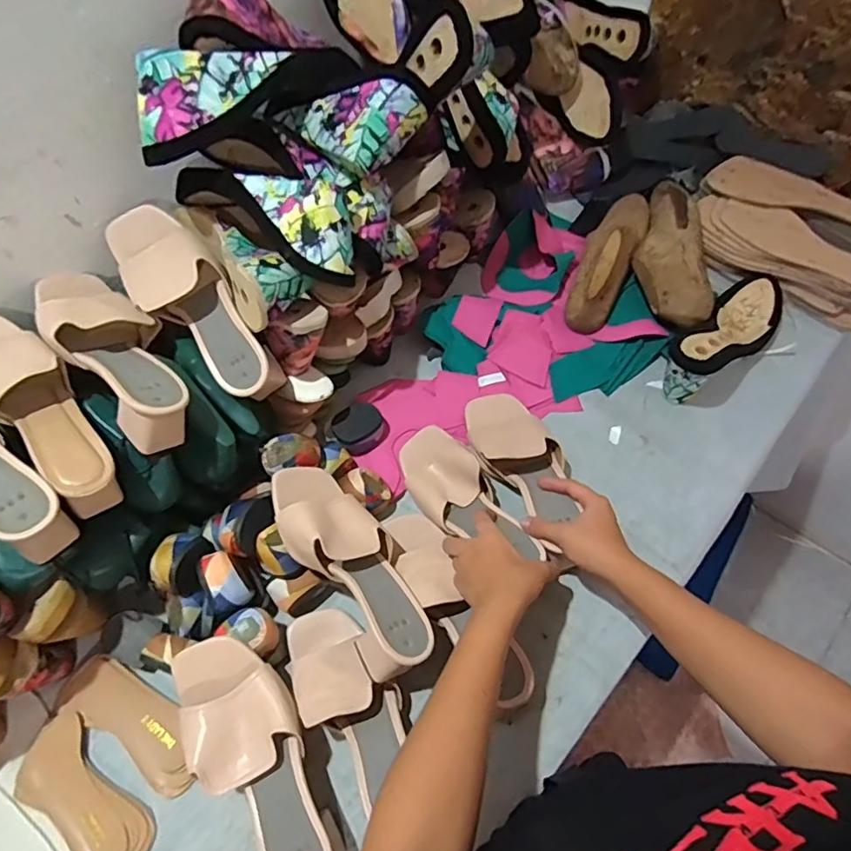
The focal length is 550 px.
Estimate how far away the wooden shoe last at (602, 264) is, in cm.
74.9
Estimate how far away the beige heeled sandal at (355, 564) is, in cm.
56.2
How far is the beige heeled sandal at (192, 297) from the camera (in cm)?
58.1
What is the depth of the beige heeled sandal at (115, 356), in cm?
54.9
